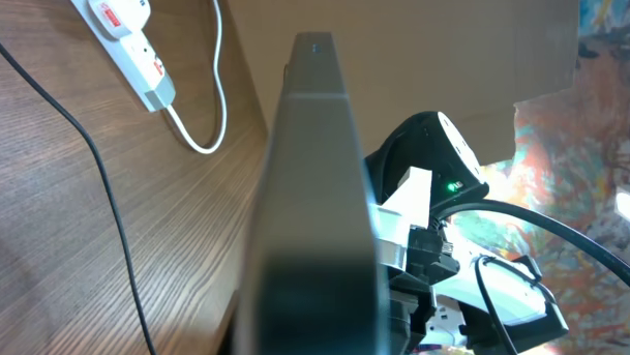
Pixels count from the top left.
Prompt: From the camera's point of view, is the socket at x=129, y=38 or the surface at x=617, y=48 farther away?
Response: surface at x=617, y=48

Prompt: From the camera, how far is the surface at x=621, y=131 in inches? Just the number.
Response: 87

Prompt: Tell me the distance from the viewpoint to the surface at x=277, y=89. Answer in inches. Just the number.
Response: 35

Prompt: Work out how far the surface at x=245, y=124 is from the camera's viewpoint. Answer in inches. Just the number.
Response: 31

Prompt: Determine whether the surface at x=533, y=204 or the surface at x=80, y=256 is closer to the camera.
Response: surface at x=80, y=256

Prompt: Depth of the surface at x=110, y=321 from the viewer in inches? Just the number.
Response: 13

